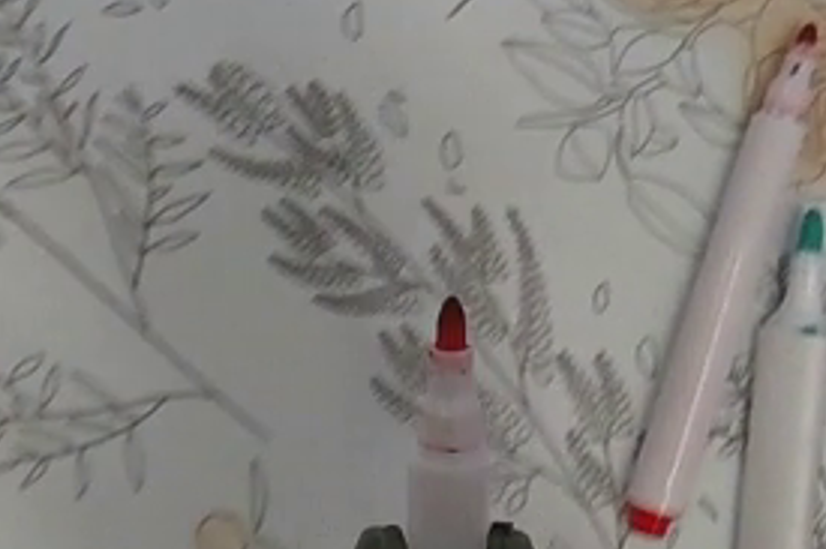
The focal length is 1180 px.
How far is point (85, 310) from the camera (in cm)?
18.5
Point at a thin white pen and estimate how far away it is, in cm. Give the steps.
Position in the image: (788, 352)
Endpoints: (739, 488), (814, 495)
Apparent size = sqrt((814 - 739)^2 + (495 - 488)^2) = 75 px
True size: about 1.2 cm
Depth = focal length * true size / apparent size = 1180 * 1.2 / 75 = 18.9 cm
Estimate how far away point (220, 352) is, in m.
0.189
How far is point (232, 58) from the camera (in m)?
0.180
